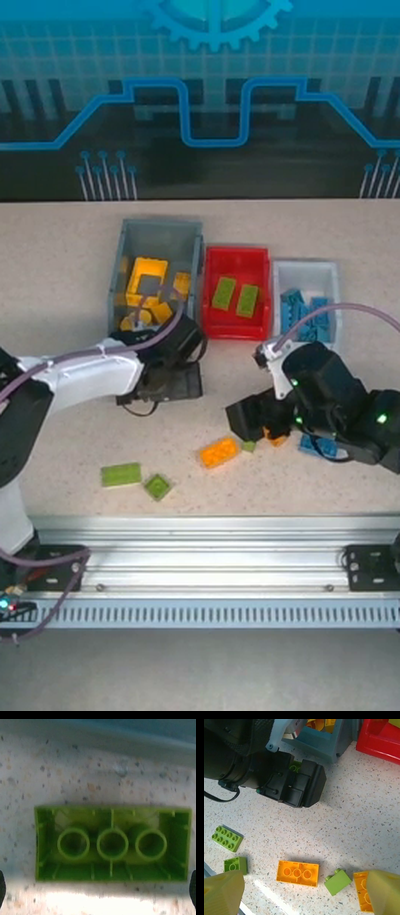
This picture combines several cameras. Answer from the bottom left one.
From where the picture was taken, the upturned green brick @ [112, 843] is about 9.5 cm away.
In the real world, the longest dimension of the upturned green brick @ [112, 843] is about 6.2 cm.
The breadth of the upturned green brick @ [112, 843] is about 3.2 cm.
